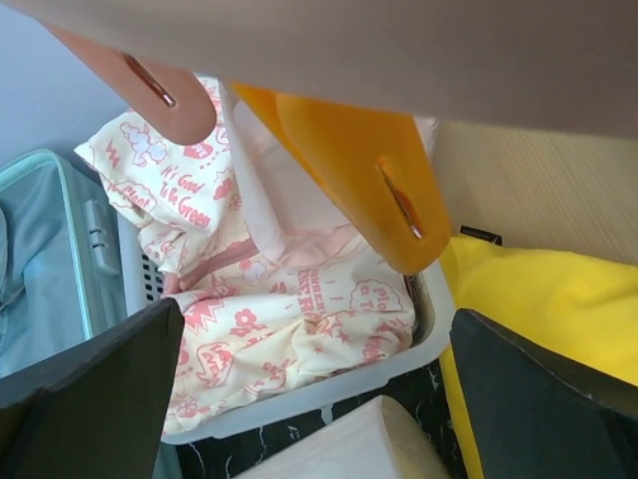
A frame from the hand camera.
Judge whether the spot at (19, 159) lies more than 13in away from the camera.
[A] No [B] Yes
B
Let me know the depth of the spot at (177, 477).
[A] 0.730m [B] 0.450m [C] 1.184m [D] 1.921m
B
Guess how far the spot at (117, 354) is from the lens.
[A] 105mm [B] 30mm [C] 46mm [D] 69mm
A
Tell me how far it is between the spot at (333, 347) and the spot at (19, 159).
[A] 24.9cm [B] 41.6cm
B
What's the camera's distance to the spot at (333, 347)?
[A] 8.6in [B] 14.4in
B
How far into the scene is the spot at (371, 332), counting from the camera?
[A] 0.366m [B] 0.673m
A
